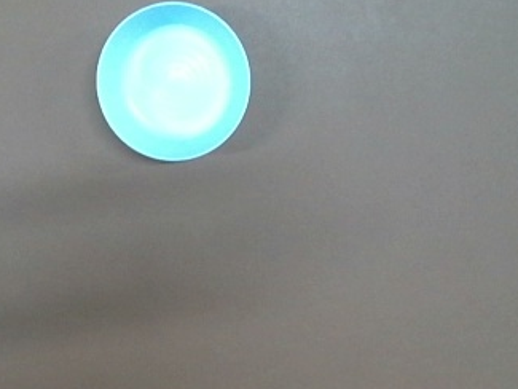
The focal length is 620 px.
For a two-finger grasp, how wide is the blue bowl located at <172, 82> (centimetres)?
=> 12 centimetres
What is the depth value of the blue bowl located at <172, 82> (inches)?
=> 20 inches
